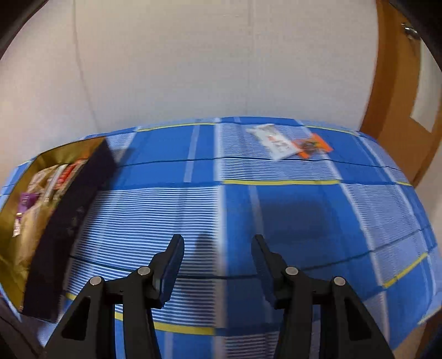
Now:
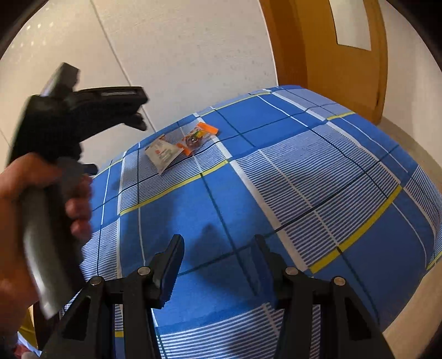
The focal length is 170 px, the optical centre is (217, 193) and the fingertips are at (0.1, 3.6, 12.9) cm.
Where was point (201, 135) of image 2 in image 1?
[318, 147]
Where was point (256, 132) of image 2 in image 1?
[355, 167]
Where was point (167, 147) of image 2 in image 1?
[282, 139]
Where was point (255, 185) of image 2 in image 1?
[359, 212]
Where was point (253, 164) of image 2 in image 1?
[356, 194]
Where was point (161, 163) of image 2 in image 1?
[277, 152]
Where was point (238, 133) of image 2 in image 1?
[342, 161]
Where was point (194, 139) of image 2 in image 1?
[313, 147]
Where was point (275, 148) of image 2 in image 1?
[368, 188]
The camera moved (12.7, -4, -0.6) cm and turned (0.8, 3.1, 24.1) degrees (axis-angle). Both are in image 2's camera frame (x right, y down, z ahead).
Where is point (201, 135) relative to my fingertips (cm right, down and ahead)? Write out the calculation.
Match in image 1: (318, 147)
Lens distortion: too large to triangulate
Estimated depth: about 23.8 cm
Right of the camera: about -2.3 cm
Down from the camera: about -8.4 cm
From the fingertips = (right, down, depth) - fingertips = (-2.3, -8.4, 23.8) - (0.1, 3.6, 12.9) = (-2.4, -12.0, 10.9) cm
If I closed now, would that point be between the fingertips? no
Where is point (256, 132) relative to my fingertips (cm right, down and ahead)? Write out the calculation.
Match in image 1: (355, 167)
Lens distortion: too large to triangulate
Estimated depth: about 23.6 cm
Right of the camera: about 5.8 cm
Down from the camera: about -9.0 cm
From the fingertips = (right, down, depth) - fingertips = (5.8, -9.0, 23.6) - (0.1, 3.6, 12.9) = (5.7, -12.6, 10.7) cm
If I closed now, would that point be between the fingertips? no
